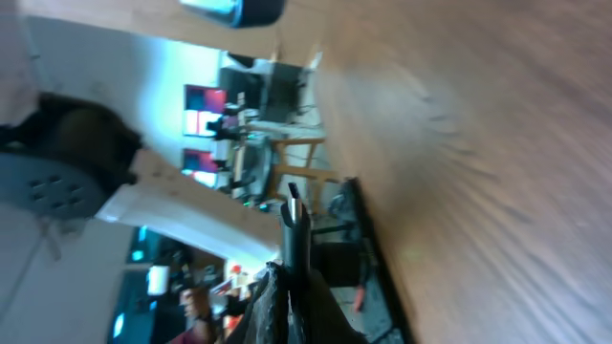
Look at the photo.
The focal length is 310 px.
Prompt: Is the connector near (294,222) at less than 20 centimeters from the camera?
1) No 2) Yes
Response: 2

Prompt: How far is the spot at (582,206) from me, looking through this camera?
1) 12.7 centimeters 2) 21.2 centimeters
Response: 2

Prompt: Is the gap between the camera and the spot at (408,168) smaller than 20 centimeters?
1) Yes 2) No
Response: 2

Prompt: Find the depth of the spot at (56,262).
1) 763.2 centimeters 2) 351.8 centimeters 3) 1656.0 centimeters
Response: 2

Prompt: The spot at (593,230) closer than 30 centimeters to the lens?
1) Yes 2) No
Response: 1

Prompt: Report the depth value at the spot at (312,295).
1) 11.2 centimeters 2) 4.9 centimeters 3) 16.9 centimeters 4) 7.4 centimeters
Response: 4

